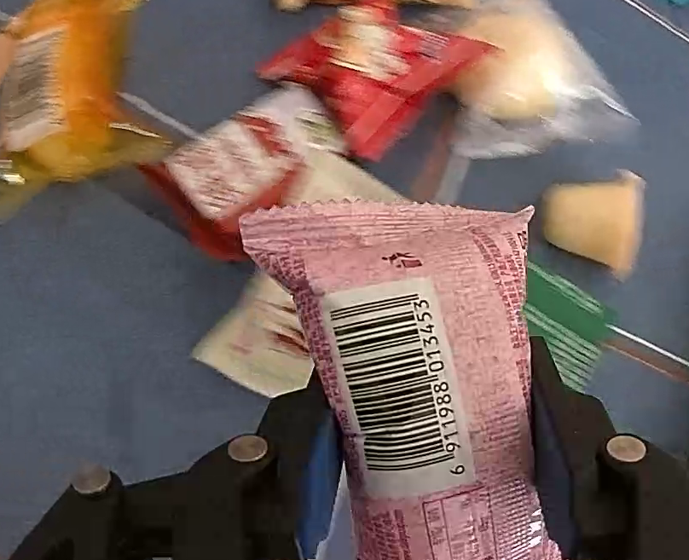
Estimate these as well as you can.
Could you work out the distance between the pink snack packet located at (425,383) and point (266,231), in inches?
Straight line: 1.6 inches.
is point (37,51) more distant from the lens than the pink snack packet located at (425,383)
yes
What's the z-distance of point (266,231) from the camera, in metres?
Close to 0.100 metres.
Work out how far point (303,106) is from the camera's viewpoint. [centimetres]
19.6 centimetres, roughly.
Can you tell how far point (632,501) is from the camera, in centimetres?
I'd say 6.3 centimetres.
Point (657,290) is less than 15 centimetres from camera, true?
no
